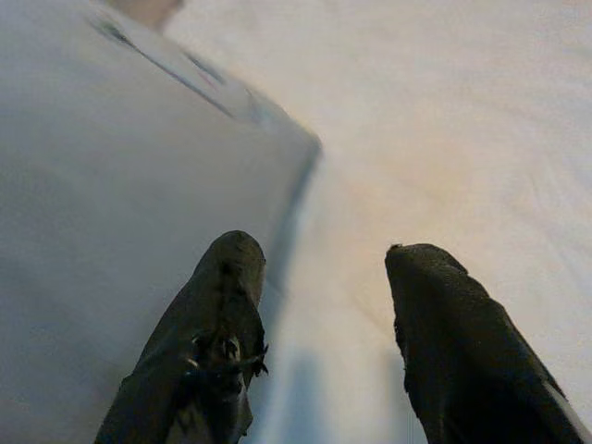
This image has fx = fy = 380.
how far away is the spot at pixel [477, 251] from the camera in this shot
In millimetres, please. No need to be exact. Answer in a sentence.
Seen from the camera, the spot at pixel [477, 251] lies at a depth of 216 mm.
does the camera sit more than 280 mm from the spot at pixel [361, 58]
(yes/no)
Yes
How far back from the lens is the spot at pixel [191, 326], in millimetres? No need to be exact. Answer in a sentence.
The depth of the spot at pixel [191, 326] is 65 mm.
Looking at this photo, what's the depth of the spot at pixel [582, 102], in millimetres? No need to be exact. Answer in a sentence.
The depth of the spot at pixel [582, 102] is 284 mm.
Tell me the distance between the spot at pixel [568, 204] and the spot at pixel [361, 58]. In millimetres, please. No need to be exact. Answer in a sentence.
The vector from the spot at pixel [568, 204] to the spot at pixel [361, 58] has a length of 265 mm.
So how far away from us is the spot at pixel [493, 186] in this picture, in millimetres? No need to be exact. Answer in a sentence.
The distance from the camera to the spot at pixel [493, 186] comes out to 246 mm.
